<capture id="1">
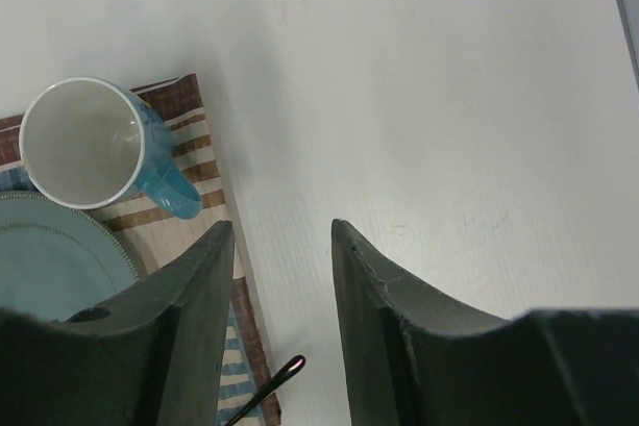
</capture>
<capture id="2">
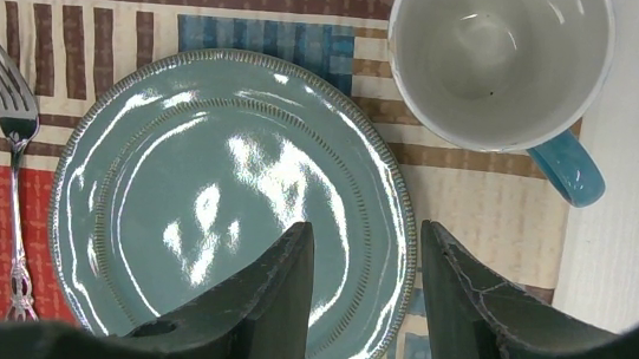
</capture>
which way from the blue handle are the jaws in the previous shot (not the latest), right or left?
right

